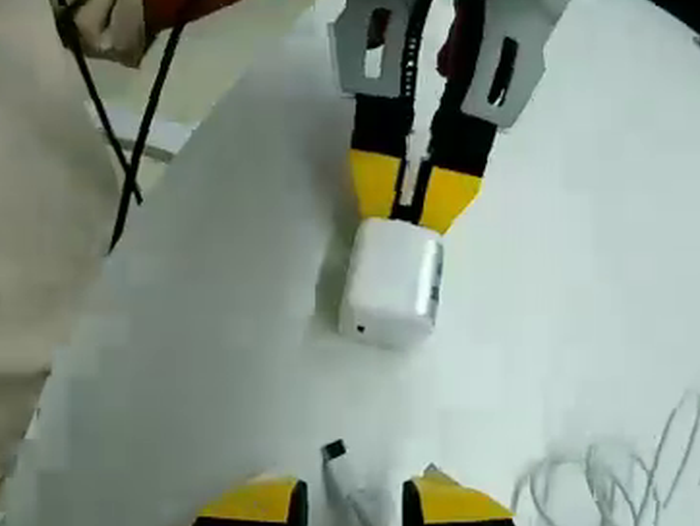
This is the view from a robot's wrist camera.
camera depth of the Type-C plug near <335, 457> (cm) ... 14
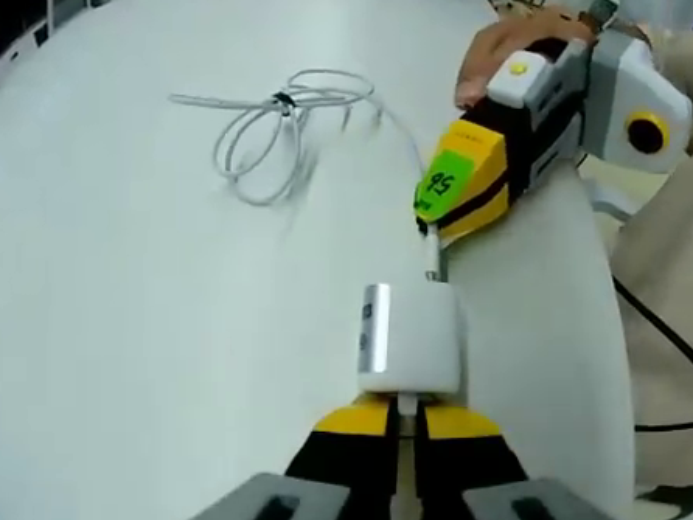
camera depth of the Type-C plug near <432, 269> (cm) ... 13
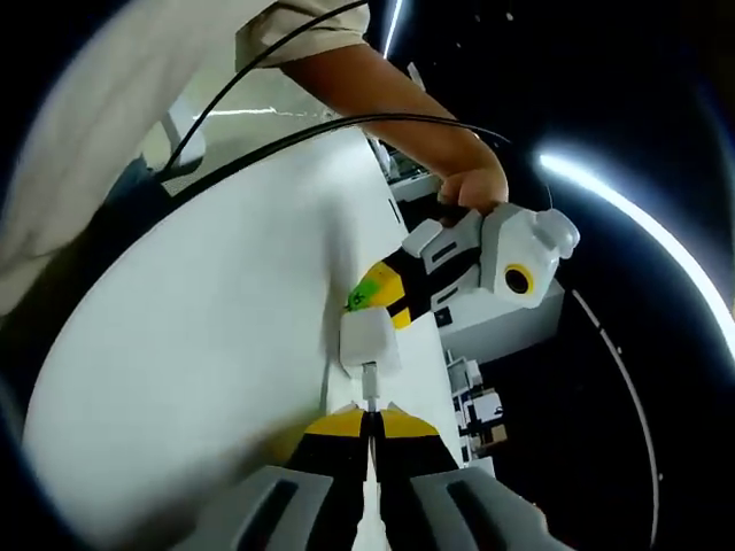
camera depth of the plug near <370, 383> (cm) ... 13
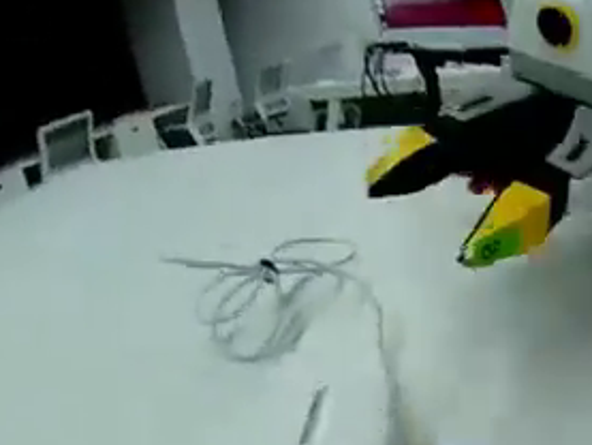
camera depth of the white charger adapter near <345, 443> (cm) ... 13
